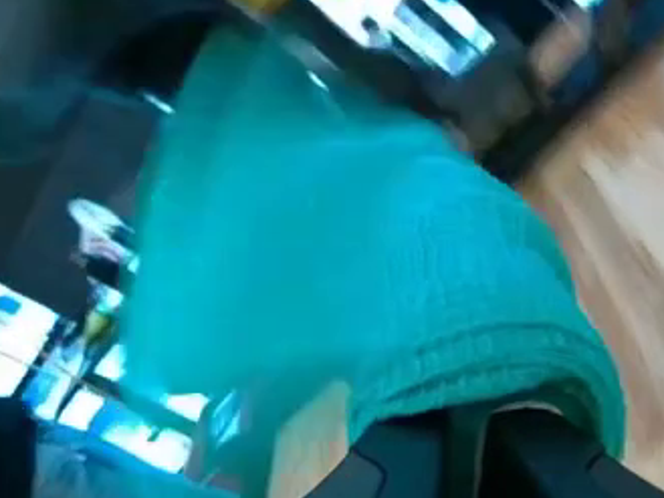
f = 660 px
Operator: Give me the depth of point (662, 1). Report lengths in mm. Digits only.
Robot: 504
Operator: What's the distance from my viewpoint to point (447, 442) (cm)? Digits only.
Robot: 7.9
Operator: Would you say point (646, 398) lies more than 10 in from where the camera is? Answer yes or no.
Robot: Yes
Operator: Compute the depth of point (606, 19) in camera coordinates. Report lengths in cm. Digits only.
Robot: 49.9
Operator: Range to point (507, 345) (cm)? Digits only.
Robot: 8.6
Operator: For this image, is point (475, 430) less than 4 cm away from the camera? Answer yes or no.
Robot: No
